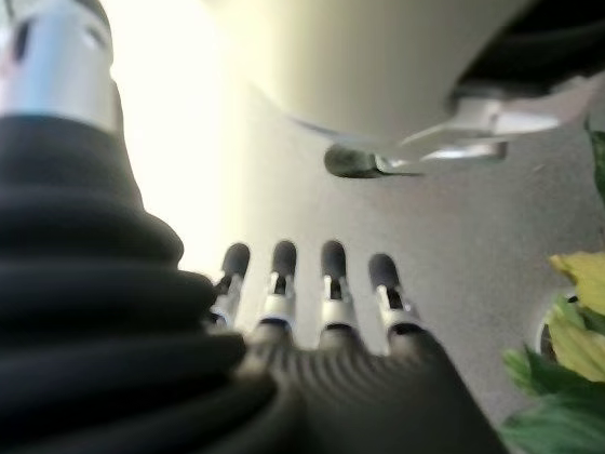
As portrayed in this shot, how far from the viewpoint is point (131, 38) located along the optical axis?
22.89 inches

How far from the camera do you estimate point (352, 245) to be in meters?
0.59

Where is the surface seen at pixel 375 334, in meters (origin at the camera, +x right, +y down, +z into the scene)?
(0.136, 0.200, 0.611)

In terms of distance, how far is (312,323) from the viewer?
0.63 meters

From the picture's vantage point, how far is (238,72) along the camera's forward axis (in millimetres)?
575

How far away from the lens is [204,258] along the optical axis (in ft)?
2.13

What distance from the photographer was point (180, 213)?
638 millimetres

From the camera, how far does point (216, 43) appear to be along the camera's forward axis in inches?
22.44

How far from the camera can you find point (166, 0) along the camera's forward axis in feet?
1.85

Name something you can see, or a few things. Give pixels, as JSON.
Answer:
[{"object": "green leafy plant", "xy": [603, 314]}]
